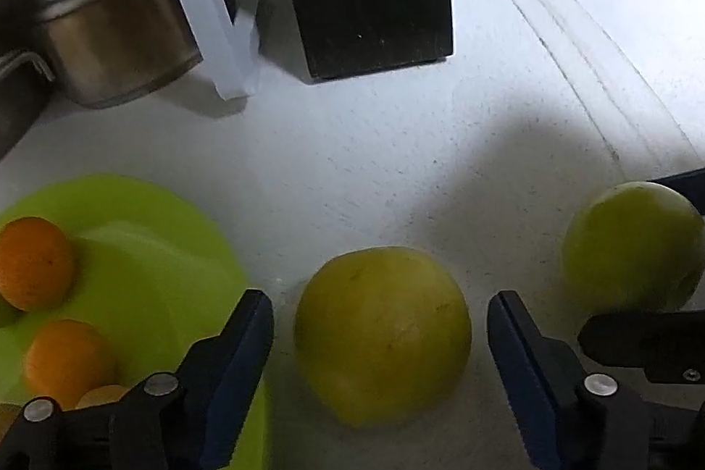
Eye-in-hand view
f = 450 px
Would a leftward swipe starting at the yellow fruit located at (x=382, y=319), as seen by the camera, head toward the green fruit located at (x=636, y=250)?

no

If this image were projected onto a thin screen and watched from in front of the screen, would the yellow fruit located at (x=382, y=319) appear to the left or right of the green fruit located at (x=636, y=250)?

left

